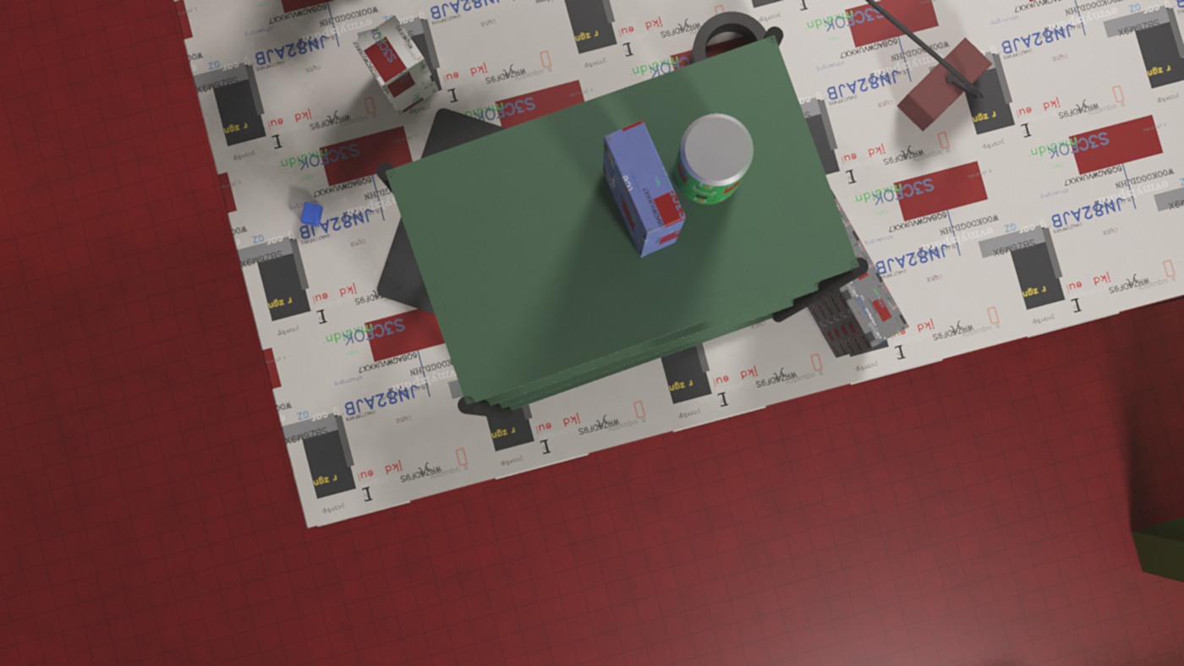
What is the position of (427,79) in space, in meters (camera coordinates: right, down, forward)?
(-0.225, -0.346, 2.101)

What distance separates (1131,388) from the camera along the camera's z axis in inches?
115.78

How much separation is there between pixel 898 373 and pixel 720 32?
0.999m

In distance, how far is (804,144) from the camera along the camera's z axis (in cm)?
150.8

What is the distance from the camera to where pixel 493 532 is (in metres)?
2.926

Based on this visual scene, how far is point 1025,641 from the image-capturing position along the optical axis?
291.1cm

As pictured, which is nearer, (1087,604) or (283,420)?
(283,420)

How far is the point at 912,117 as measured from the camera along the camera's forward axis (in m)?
2.165

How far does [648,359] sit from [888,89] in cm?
51.6

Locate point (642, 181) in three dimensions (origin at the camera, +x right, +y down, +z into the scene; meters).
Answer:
(0.043, -0.131, 1.324)

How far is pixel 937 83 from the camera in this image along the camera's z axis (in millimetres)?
2107

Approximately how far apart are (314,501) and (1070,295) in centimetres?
110.1

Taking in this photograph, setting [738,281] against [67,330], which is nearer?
[738,281]

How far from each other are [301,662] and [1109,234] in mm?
1664

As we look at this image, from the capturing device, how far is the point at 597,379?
2149mm

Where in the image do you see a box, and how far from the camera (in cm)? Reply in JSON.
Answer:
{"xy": [397, 64], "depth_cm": 199.8}

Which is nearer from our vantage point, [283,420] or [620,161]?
[620,161]

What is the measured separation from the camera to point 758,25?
214.1 cm
